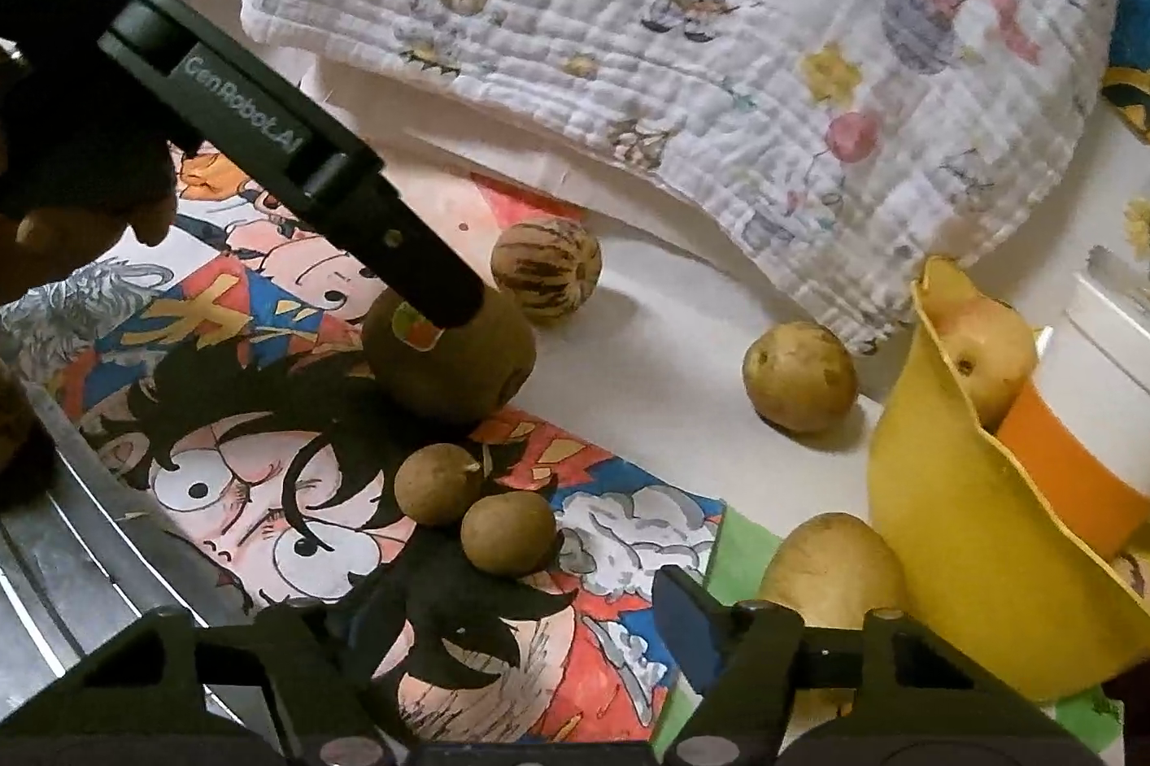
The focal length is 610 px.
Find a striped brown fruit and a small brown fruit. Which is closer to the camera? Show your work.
Striped brown fruit: at (544, 261), depth ≈ 26.7 cm
Small brown fruit: at (507, 533), depth ≈ 18.0 cm
Compare the depths: 18.0 < 26.7
Closer: small brown fruit
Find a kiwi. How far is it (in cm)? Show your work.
Pixel: (458, 375)
Endpoints: (367, 358), (535, 355)
Apparent span = √((535 − 367)² + (358 − 355)²) = 168 px
True span ≈ 6.2 cm
Depth = focal length × true span / apparent span = 610 × 6.2 / 168 = 22.5 cm
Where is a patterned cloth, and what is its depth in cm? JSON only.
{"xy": [860, 67], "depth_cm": 20.7}
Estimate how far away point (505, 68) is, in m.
0.287
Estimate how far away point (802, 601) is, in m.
0.165
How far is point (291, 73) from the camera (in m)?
0.367
